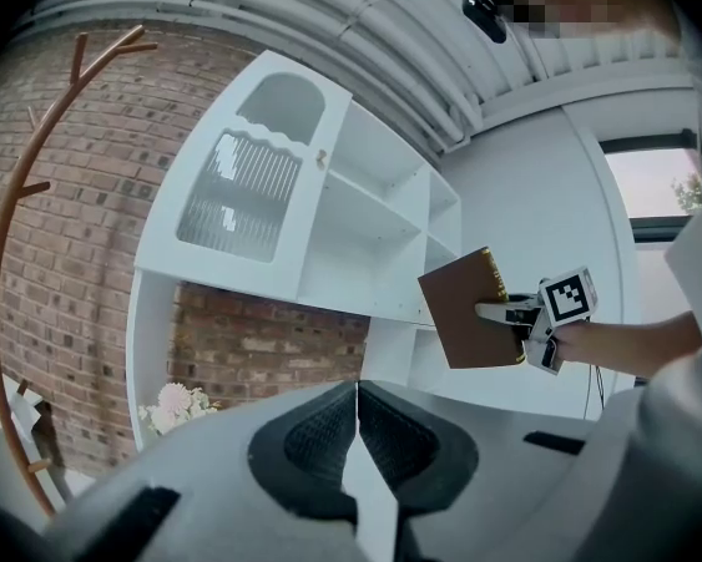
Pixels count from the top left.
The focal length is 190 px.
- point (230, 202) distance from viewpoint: 299 millimeters
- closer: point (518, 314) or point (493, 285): Point (518, 314)
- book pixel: (469, 312)
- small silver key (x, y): Not visible
